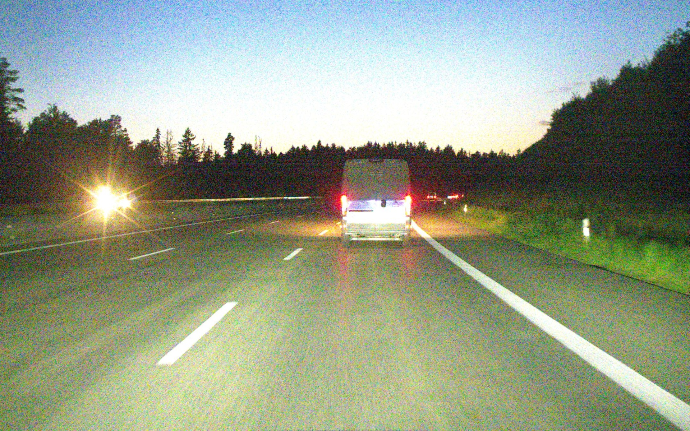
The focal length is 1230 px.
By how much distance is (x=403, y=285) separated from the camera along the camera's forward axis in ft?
67.0

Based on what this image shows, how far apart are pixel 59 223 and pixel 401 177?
12650mm

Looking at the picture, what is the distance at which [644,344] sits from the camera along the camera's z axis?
12730mm

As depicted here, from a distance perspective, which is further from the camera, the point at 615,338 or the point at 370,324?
the point at 370,324

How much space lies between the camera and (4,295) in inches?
706

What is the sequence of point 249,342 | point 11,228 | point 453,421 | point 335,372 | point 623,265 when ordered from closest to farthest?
point 453,421 → point 335,372 → point 249,342 → point 623,265 → point 11,228

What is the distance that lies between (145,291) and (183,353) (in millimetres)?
7393

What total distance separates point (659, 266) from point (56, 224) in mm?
22477

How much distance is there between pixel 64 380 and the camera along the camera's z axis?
398 inches

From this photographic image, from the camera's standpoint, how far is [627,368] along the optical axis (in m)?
11.0

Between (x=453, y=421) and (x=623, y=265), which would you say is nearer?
(x=453, y=421)

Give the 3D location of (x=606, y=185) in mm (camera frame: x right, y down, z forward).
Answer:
(12168, -1168, 56715)

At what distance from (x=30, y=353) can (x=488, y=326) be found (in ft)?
17.6

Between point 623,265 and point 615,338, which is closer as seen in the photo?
point 615,338

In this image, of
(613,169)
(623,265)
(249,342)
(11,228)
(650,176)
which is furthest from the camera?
(613,169)

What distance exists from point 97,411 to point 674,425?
3950 millimetres

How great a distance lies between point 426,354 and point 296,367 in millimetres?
1486

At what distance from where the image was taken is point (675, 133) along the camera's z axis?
59168 millimetres

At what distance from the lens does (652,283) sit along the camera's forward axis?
70.4 feet

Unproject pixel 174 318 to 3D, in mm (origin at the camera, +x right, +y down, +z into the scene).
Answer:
(-2048, 1298, 14985)

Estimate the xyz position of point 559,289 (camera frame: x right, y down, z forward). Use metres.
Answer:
(3.44, 1.25, 19.62)

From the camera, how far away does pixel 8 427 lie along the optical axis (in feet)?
26.4

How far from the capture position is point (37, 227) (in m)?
37.5
